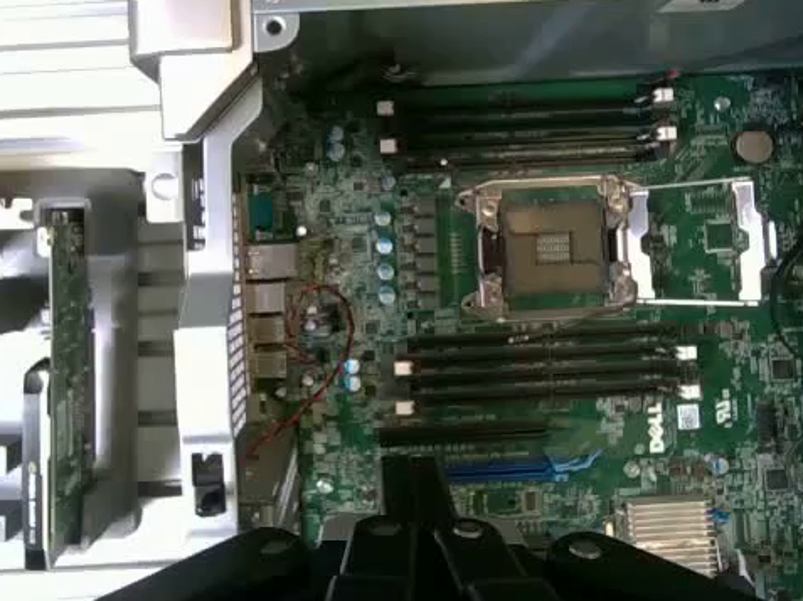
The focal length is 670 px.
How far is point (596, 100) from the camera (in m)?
0.365
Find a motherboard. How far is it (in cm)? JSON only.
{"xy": [509, 283], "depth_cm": 36.0}
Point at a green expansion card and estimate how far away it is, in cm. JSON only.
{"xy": [59, 384], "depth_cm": 30.5}
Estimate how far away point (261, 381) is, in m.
0.353
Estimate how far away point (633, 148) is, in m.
0.362
